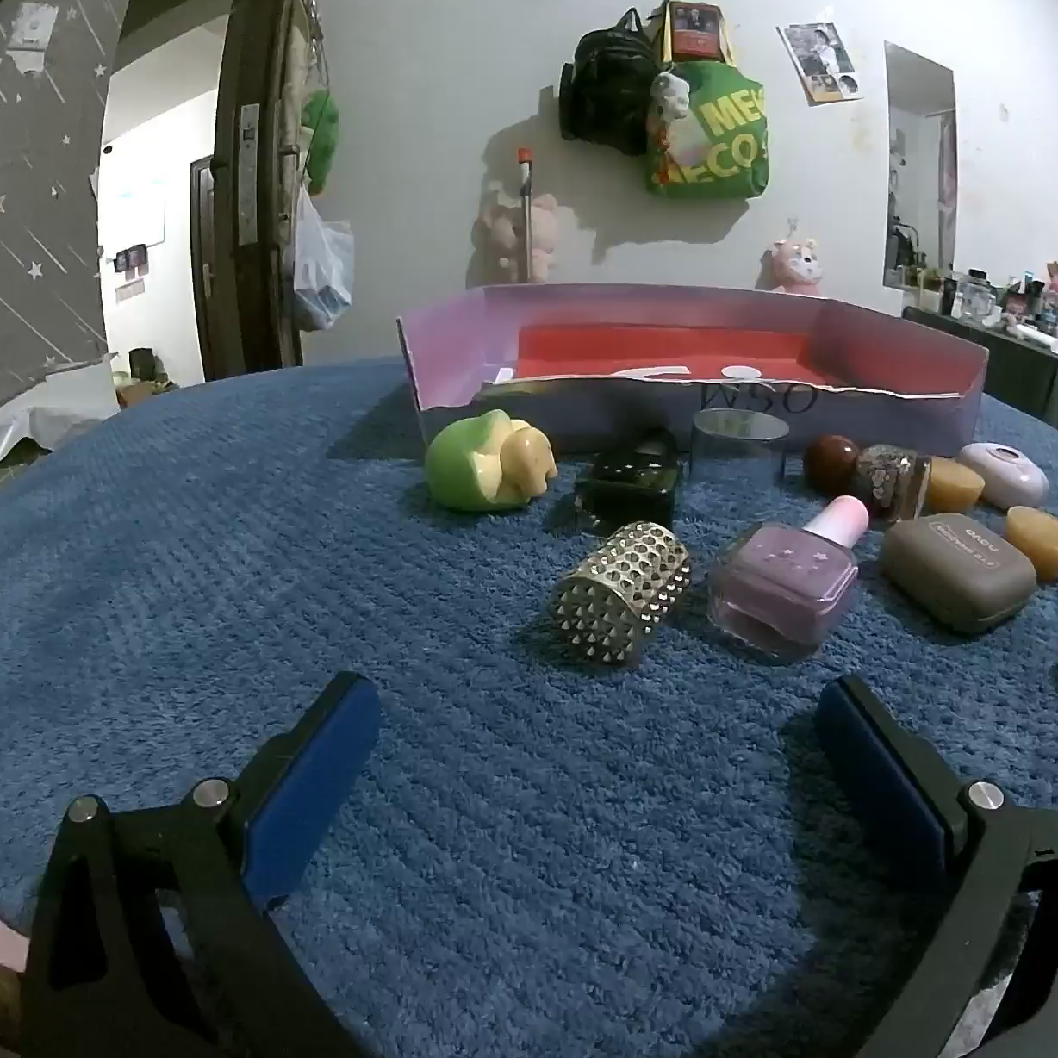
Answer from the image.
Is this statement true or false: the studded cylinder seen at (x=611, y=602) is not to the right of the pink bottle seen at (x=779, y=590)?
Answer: true
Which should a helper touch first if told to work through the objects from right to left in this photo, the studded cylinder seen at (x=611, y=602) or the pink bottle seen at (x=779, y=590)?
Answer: the pink bottle
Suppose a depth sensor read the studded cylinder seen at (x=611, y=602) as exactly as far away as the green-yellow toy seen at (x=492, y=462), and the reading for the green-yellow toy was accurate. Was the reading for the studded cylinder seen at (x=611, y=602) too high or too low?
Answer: too high
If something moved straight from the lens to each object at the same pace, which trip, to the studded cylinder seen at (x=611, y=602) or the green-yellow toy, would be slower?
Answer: the green-yellow toy
